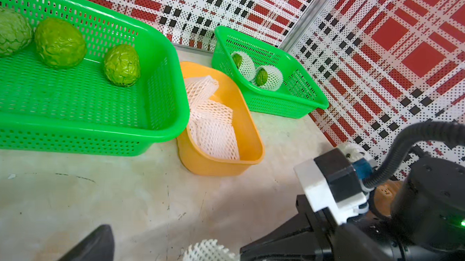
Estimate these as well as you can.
Q1. Where along the depth axis is the yellow basket at x=203, y=164, counting from the camera (centimetres)?
A1. 36.6 cm

Q2. Would the gripper have to move left or right to meet the yellow basket at x=203, y=164?
A2. left

